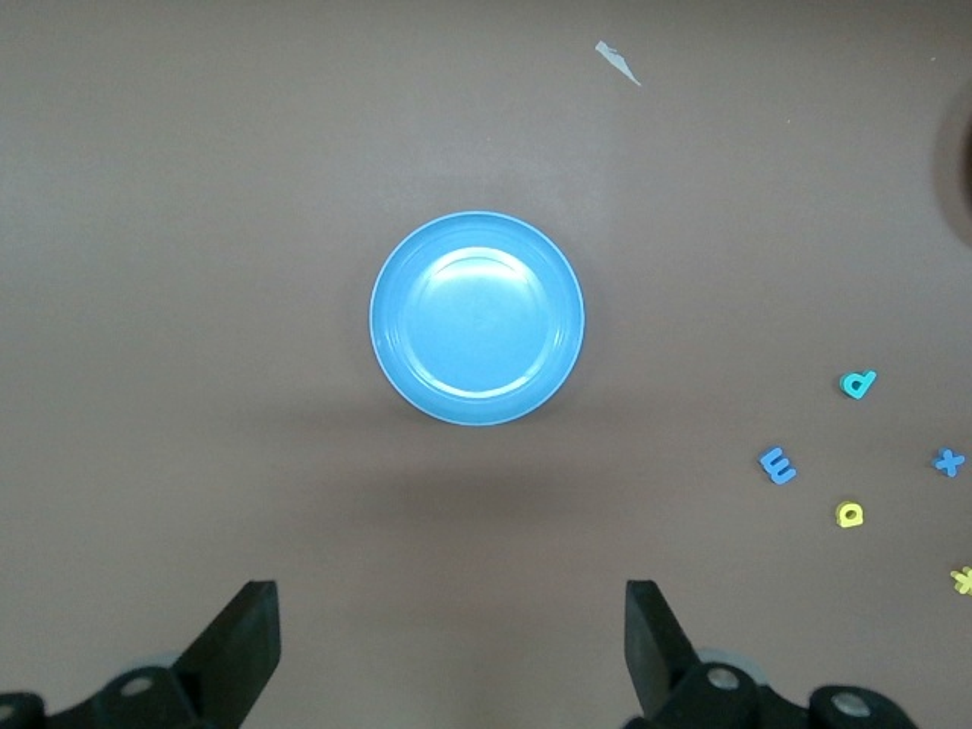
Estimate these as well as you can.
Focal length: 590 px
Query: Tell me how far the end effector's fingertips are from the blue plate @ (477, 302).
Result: 414 mm
